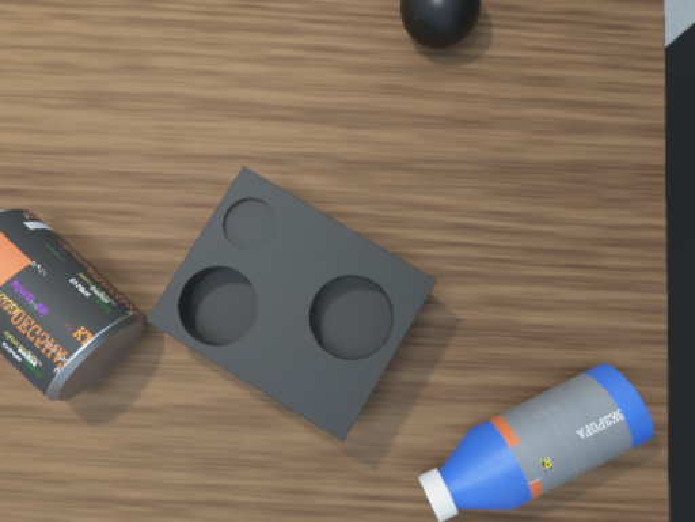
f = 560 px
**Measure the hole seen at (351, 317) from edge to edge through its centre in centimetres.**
about 5.1 centimetres

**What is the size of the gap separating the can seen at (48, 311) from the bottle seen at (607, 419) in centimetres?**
about 20.7 centimetres

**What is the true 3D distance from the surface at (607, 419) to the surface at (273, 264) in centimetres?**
about 22.4 centimetres

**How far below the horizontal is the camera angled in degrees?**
about 84°

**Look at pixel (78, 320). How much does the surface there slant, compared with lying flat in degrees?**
about 29°

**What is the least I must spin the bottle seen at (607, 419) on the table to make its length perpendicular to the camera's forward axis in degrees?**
about 26°

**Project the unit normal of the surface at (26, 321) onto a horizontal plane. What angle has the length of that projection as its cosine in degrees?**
about 88°

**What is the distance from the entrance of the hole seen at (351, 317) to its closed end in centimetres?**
about 2.1 centimetres

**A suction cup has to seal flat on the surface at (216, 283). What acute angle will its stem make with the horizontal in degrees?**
about 90°

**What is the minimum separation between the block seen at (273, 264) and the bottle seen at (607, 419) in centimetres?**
about 5.7 centimetres

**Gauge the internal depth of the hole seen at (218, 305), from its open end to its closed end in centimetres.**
about 2.5 centimetres

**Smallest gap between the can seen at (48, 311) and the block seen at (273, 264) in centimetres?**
about 1.4 centimetres

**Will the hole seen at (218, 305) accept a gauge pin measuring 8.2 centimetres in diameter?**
no

